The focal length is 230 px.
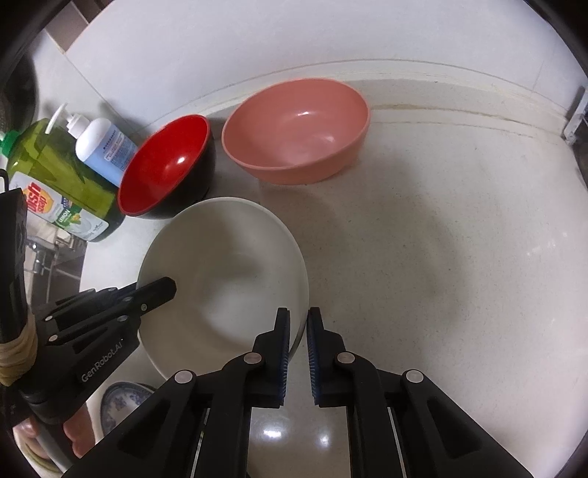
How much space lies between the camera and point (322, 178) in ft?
0.54

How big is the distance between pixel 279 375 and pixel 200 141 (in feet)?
0.67

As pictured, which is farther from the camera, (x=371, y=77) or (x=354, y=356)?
(x=371, y=77)

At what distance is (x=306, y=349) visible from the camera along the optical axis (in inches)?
5.51

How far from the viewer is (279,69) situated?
0.17 metres

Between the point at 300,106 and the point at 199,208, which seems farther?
the point at 300,106

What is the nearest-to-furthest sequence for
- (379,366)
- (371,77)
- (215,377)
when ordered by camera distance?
(215,377), (379,366), (371,77)

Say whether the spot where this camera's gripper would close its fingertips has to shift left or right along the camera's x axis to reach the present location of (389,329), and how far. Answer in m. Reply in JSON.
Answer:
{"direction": "right", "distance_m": 0.059}

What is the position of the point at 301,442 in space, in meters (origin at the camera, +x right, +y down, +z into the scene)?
(0.003, 0.131, 0.116)

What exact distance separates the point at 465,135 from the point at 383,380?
244 millimetres

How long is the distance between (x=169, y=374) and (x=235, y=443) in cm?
9.2

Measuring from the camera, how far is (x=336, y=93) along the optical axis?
15.9cm

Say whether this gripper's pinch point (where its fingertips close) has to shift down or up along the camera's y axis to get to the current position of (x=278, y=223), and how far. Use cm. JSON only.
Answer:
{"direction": "up", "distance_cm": 5.2}

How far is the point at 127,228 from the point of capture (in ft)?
0.74

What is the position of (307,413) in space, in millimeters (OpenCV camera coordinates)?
(7, 107, 124)

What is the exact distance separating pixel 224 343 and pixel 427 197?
18.9cm

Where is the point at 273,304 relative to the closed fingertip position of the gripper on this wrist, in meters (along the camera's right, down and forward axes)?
(-0.017, -0.002, 0.018)

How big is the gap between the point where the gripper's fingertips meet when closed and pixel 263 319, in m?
0.03

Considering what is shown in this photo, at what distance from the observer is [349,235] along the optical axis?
159 millimetres

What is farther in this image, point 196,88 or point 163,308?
point 196,88

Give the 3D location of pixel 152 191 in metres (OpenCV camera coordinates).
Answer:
(-0.151, -0.064, 0.196)

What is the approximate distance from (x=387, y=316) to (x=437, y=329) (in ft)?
0.12

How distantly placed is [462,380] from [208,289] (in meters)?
0.20

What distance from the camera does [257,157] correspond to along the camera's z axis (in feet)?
0.59

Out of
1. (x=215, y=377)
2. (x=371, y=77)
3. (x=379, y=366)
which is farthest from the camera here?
(x=371, y=77)

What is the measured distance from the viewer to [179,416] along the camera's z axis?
4.6 cm

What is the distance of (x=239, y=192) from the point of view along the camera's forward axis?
196mm
